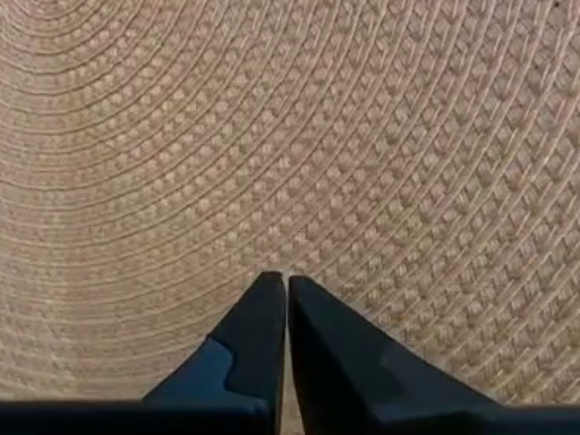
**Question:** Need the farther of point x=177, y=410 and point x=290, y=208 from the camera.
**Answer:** point x=290, y=208

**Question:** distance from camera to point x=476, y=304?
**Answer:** 11.0 centimeters

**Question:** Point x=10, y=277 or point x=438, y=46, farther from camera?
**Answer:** point x=10, y=277

